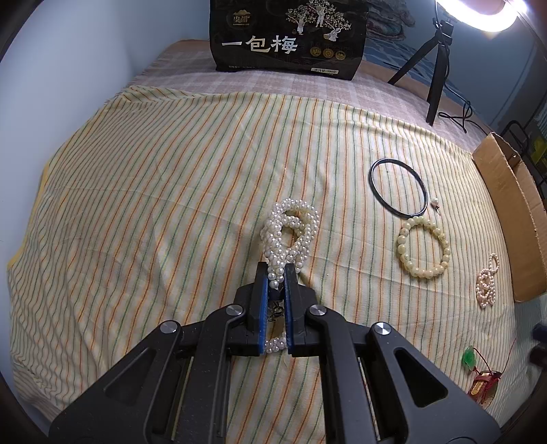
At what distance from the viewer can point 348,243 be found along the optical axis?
0.480 feet

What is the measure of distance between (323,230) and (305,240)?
0.066 ft

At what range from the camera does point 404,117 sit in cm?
24.2

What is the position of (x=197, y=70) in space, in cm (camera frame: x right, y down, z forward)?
(-12.5, -23.8, 26.9)

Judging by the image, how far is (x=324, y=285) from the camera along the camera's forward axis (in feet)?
0.431

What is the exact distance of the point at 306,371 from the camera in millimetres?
104

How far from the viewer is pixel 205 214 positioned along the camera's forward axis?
14.9 centimetres

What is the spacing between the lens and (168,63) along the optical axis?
0.290 m

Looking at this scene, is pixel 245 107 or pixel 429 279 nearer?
pixel 429 279

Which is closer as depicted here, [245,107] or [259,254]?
[259,254]

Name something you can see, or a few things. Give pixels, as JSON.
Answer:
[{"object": "black bag", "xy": [291, 34]}, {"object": "white pearl necklace", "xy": [292, 224]}, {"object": "tripod", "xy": [437, 68]}, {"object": "black bangle", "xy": [398, 188]}, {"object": "small pearl strand", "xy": [487, 281]}, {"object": "pale bead bracelet", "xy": [424, 247]}]

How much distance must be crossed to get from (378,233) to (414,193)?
7.0 cm

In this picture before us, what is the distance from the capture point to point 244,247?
14.0cm

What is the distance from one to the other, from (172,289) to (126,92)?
11.53 inches

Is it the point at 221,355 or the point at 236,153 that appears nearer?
the point at 221,355

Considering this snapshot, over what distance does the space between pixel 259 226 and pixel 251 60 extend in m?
0.268

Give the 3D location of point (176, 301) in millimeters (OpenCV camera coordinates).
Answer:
(-64, 56, 119)

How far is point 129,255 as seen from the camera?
0.129 meters
